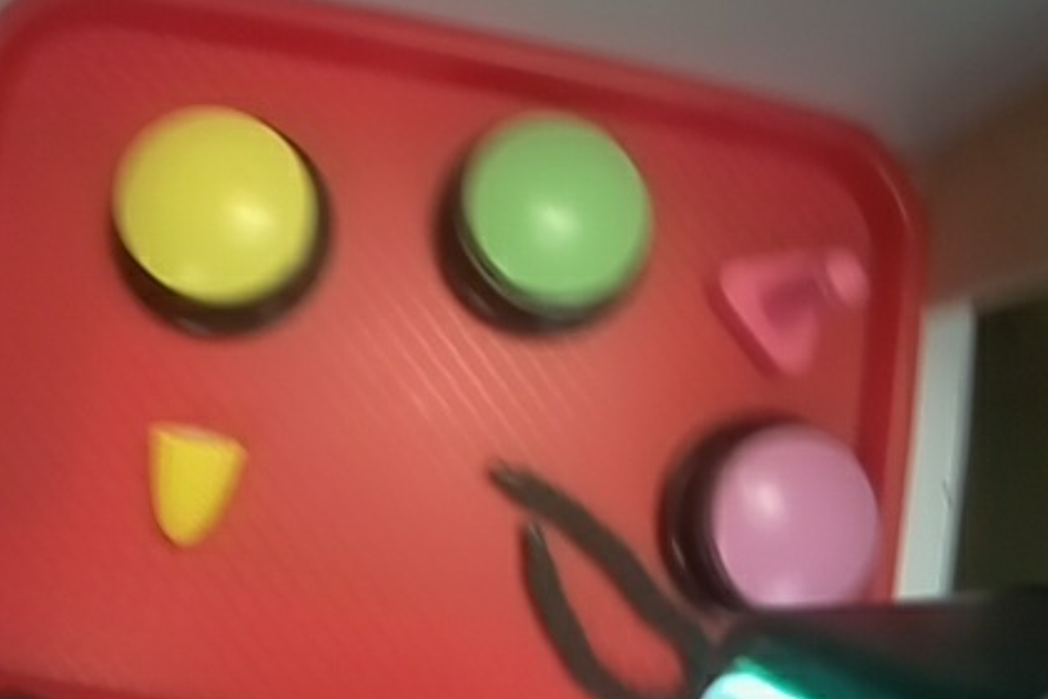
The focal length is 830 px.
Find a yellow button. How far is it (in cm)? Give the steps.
Position in the image: (217, 212)
Opposite edges: (115, 206), (317, 206)
Span in the image = 317 - 115 = 202 px
Actual span ≈ 7.6 cm
Distance = focal length · actual span / span in the image = 830 · 7.6 / 202 = 31.2 cm
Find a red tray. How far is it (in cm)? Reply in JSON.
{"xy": [344, 640], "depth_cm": 33.2}
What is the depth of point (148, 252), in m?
0.30
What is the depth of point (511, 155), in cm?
32.2
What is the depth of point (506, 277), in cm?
32.5
